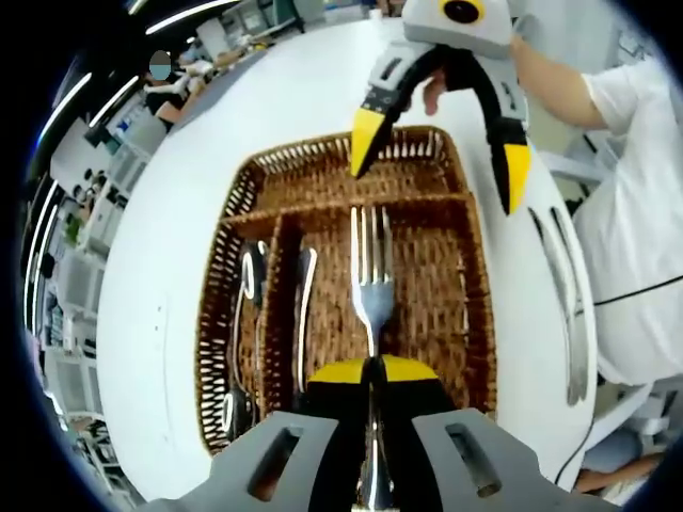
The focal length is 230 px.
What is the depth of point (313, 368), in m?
0.178
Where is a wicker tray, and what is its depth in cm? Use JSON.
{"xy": [292, 196], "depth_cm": 25.1}
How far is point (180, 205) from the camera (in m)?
0.317
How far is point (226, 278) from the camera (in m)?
0.213
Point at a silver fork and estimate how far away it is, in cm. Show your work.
Pixel: (370, 250)
Opposite edges: (351, 282), (393, 282)
Apparent size = 393 - 351 = 42 px
Actual size: about 2.6 cm
Depth = focal length * actual size / apparent size = 230 * 2.6 / 42 = 14.2 cm
